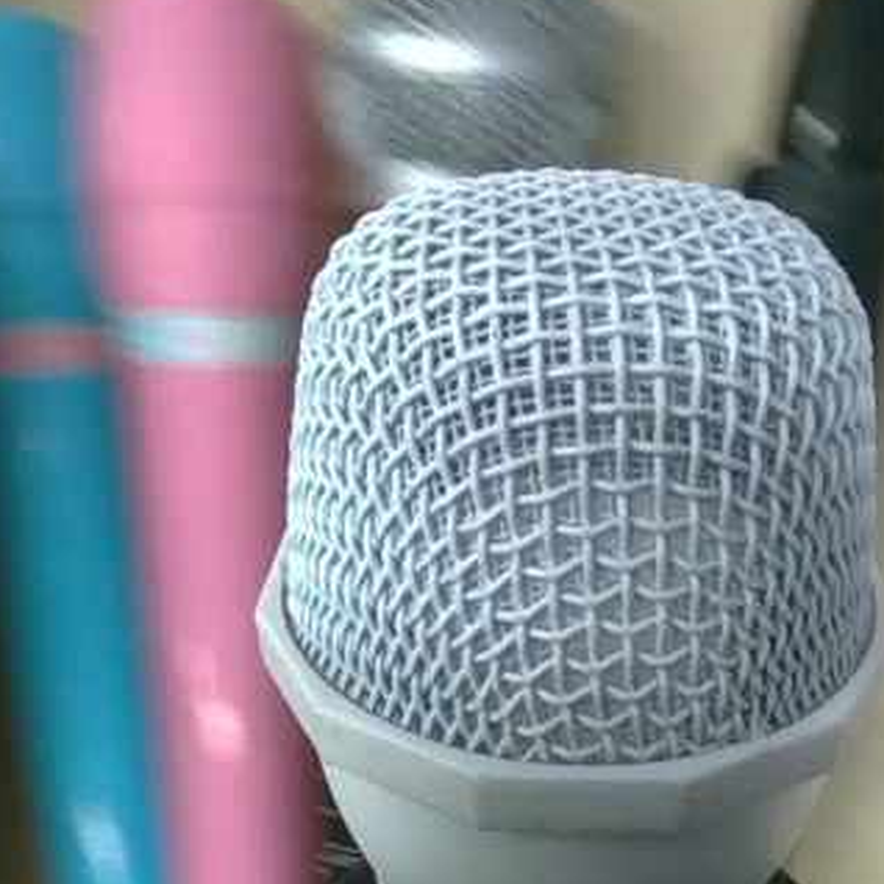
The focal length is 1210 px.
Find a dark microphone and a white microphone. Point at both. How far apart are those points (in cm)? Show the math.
Dark microphone: at (832, 184), depth: about 20.0 cm
White microphone: at (579, 621), depth: about 7.8 cm
Difference in the image plane: about 7.7 cm
Depth difference = 20.0 - 7.8 = 12.2 cm
Distance = sqrt(difference in the image plane^2 + depth difference^2) = sqrt(7.7^2 + 12.2^2) = 14.4 cm
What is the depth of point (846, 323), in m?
0.09
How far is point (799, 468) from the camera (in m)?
0.08
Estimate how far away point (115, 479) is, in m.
0.24
